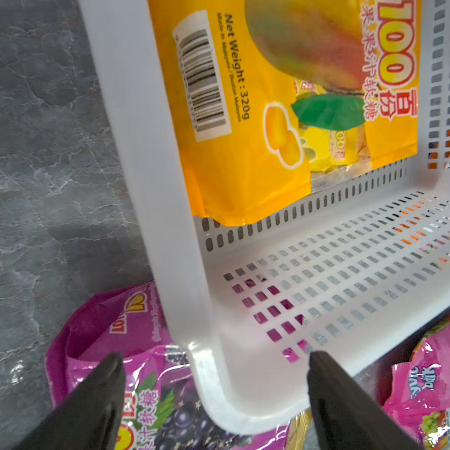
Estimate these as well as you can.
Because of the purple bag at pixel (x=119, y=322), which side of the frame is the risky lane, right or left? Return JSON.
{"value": "left"}
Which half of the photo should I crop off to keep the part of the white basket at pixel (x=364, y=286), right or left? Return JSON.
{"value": "left"}
